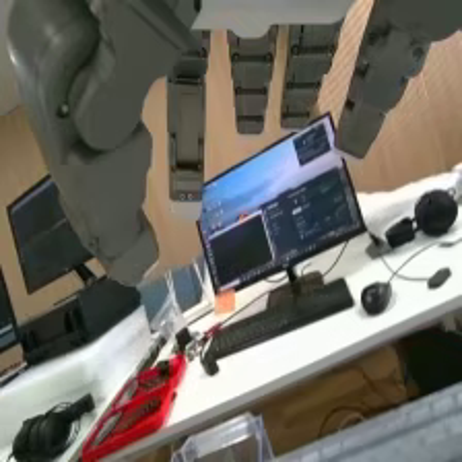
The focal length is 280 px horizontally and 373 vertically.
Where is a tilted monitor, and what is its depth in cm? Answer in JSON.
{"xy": [277, 211], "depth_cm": 97.5}
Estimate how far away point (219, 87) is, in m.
2.639
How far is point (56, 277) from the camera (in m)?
1.201
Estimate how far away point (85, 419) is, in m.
0.865
